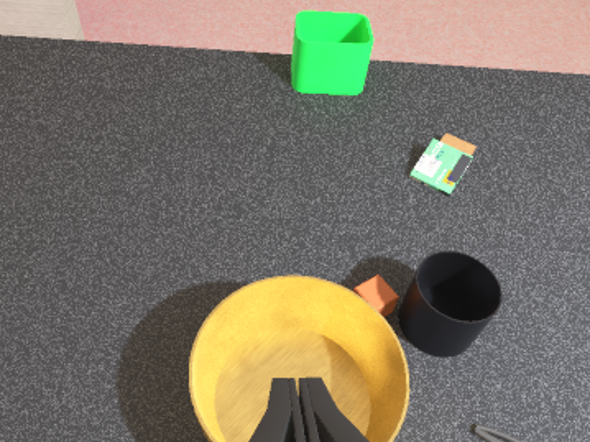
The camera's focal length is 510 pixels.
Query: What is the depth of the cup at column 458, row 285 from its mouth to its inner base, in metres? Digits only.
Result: 0.074
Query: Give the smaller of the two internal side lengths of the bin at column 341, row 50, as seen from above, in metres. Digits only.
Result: 0.089
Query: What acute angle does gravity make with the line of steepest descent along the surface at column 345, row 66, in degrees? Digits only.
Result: 0
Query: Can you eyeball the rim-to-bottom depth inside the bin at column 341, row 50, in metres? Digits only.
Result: 0.087
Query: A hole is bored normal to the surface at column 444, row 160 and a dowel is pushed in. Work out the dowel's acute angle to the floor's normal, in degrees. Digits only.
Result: 19
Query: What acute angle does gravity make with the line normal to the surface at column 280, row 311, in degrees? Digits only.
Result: 70
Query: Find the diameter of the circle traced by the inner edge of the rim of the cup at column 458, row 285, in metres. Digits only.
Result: 0.087
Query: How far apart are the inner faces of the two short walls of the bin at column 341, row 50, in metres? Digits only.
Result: 0.112
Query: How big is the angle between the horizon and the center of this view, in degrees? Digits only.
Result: 49
